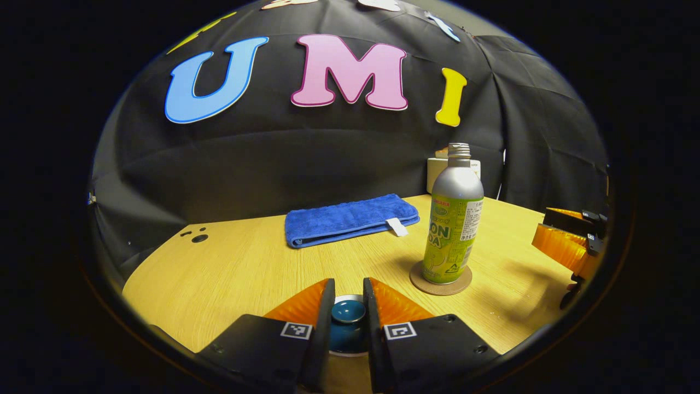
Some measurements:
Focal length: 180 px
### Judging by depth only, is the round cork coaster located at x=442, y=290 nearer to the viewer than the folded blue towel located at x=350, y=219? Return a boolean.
True

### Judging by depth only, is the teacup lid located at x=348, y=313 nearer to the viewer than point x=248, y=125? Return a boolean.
True

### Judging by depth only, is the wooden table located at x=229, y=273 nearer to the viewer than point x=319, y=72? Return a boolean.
True

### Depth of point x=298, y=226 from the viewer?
~40 cm.

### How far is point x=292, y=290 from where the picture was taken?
~22 cm.

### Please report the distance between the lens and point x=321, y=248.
~34 cm.

